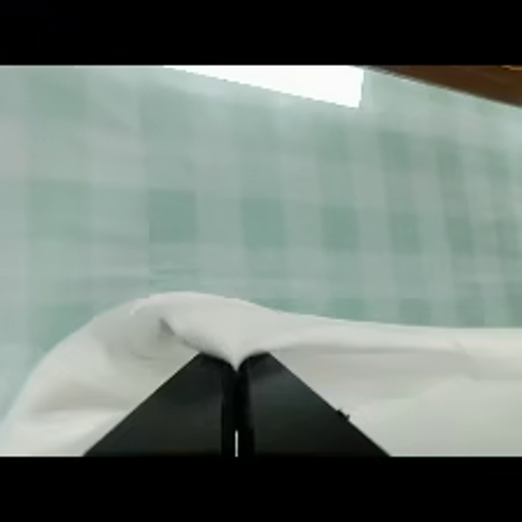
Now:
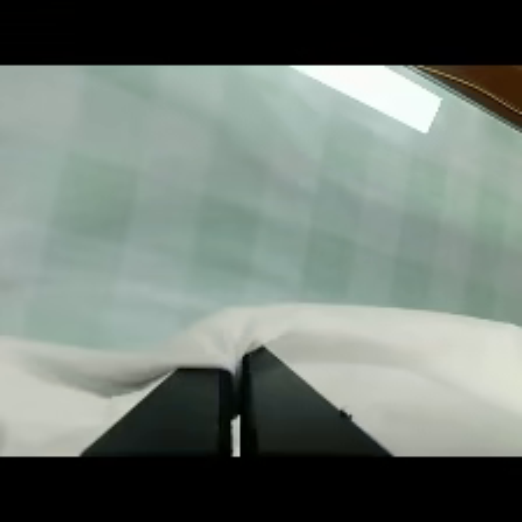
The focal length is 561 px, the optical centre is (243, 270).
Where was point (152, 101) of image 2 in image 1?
out of view
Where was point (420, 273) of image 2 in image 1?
[271, 209]
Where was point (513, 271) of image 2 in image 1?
[370, 190]
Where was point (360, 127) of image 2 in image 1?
[173, 92]
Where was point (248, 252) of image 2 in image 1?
[87, 221]
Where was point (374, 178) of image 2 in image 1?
[199, 134]
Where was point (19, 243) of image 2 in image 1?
out of view
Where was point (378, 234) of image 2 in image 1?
[217, 181]
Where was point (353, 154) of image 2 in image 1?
[172, 118]
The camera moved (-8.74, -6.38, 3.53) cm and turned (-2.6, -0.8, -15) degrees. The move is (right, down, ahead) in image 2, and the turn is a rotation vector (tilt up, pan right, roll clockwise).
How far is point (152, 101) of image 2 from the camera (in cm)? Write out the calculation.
Match in image 1: out of view, so can't triangulate
Depth by eye ≈ 30.6 cm
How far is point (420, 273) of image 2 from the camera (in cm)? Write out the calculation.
Match in image 1: (271, 209)
Lens distortion: small
Without the rotation = (271, 209) rotated by (2.6, 0.8, 15) degrees = (297, 194)
Shift in x = 297 - 420 = -123 px
Pixels from centre = 297 - 243 = 54 px
Depth = (focal length · move right - pixels from centre · move ahead) / shift = (561 · (-8.74) - 54 · 3.53) / (-123) = (-4903.14 - 190.62) / (-123) = -5093.76 / (-123) = 41.4 cm
